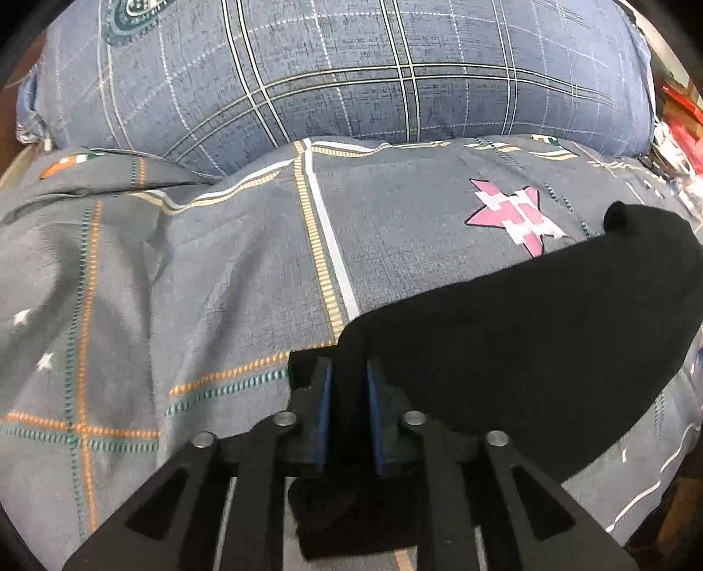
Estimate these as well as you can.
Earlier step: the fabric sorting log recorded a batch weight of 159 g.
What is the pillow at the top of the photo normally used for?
It is normally used to support a person's head while they rest or sleep.
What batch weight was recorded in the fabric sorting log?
159 g
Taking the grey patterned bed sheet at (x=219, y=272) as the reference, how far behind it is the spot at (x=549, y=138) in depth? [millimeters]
101 mm
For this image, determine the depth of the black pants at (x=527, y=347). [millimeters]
123 mm
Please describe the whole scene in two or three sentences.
A dark two-fingered gripper is positioned over a black piece of fabric lying on a grey sheet decorated with stitched-looking lines and stars. A blue pillow with a plaid pattern lies across the top of the view. Some red and white items are partly visible at the right edge.
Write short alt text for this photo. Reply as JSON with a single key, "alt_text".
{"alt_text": "A gripper reaching over a piece of black cloth on a patterned bed sheet, with a pillow behind it"}
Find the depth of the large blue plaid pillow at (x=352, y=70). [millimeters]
202 mm
